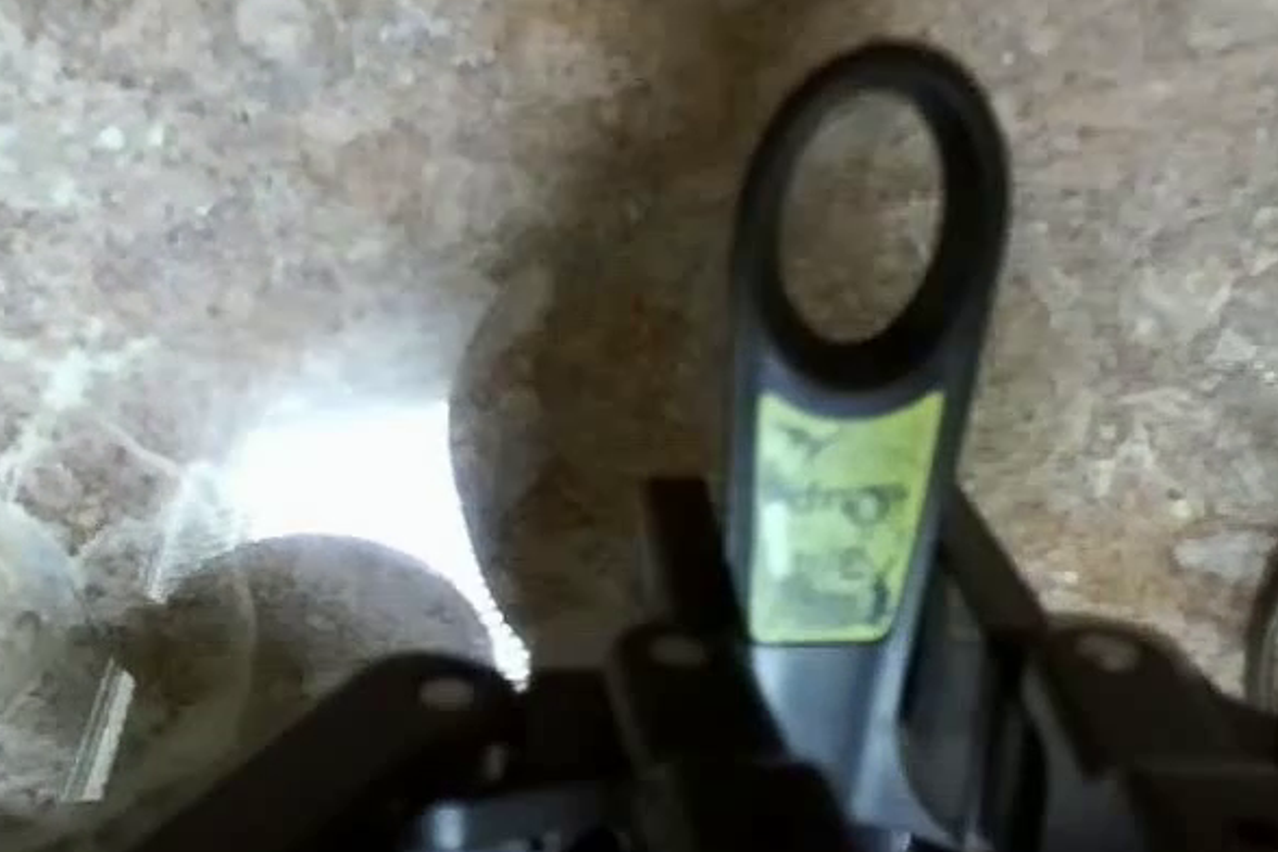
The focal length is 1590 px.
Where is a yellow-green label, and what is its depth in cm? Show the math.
Position in the image: (844, 472)
Endpoints: (758, 512), (918, 522)
Span in pixels = √((918 - 758)² + (522 - 512)²) = 160 px
Actual span ≈ 1.5 cm
Distance from the camera = focal length × actual span / span in pixels = 1590 × 1.5 / 160 = 14.9 cm
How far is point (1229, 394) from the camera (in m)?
0.23
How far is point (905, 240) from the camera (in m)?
0.22
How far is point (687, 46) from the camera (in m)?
0.21
